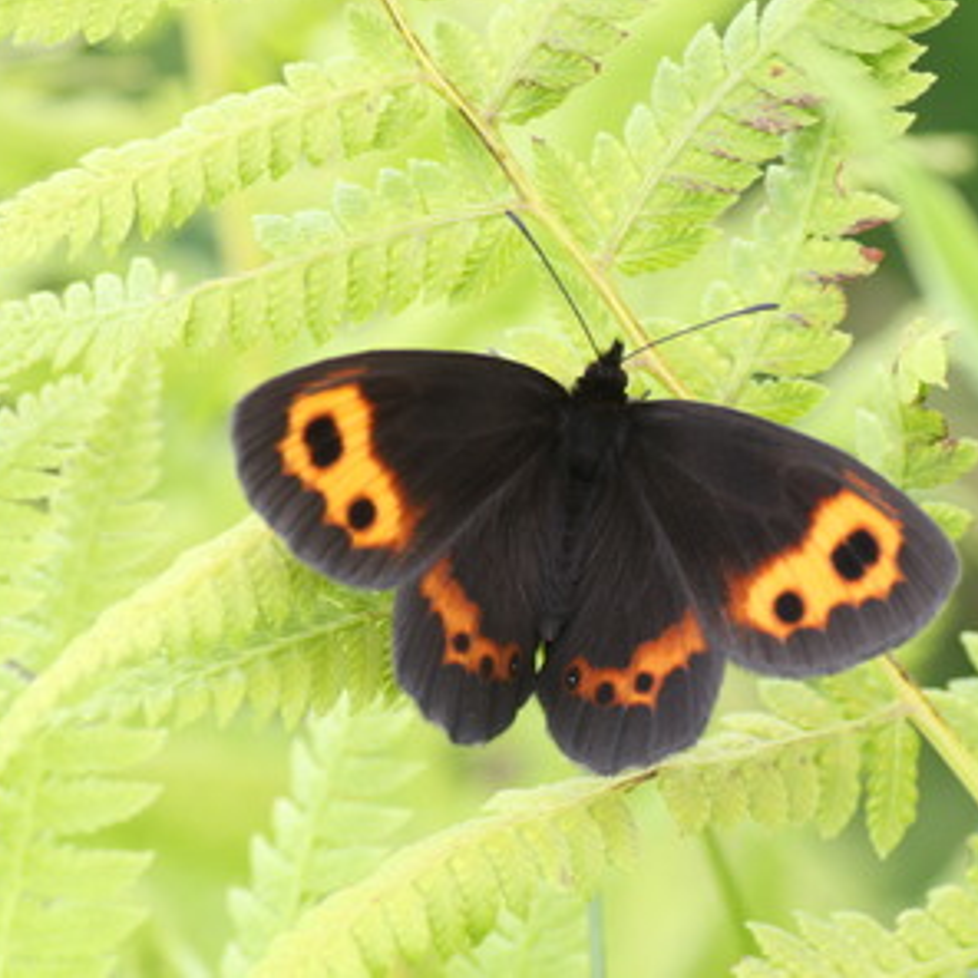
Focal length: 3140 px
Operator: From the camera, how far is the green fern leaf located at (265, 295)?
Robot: 0.199m, roughly.
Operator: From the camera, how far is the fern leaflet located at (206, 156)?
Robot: 0.200m, roughly.
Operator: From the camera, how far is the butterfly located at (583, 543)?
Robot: 0.216m, roughly.
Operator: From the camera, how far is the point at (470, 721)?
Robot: 0.201m, roughly.
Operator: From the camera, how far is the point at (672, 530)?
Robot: 0.214m, roughly.
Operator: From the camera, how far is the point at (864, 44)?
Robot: 0.198m, roughly.
